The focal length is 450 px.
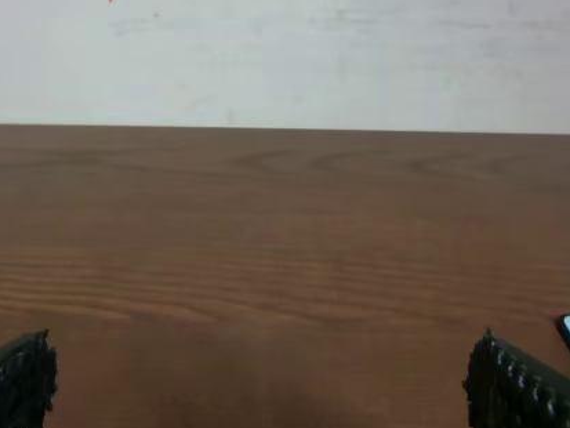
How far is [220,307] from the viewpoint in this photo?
13.19 inches

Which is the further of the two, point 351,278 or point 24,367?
point 351,278

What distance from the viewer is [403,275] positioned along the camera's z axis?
1.221ft

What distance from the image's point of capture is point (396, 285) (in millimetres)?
362

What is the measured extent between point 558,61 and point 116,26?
56.0cm

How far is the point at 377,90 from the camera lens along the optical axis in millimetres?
590

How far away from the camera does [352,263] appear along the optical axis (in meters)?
0.38

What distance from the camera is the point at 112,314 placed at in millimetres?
326

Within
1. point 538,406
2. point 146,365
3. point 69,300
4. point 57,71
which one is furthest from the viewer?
point 57,71

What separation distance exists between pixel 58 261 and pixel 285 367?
0.21 meters

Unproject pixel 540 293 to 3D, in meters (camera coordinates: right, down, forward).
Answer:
(0.199, 0.062, 0.359)

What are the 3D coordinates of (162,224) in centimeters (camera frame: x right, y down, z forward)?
(-11.7, 1.0, 42.1)

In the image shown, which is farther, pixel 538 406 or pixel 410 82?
pixel 410 82

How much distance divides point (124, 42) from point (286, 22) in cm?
20.6

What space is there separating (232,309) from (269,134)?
0.32 metres

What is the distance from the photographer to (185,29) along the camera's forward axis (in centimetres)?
54.6

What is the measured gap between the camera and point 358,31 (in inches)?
21.66

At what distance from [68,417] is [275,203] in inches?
10.43

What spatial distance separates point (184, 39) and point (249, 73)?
9.2 centimetres

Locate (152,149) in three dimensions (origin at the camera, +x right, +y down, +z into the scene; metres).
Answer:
(-0.166, -0.080, 0.551)

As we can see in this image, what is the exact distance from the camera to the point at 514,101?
603 mm

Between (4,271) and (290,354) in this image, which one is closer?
(290,354)

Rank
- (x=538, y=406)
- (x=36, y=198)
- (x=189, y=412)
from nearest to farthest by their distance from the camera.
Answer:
(x=538, y=406) < (x=189, y=412) < (x=36, y=198)
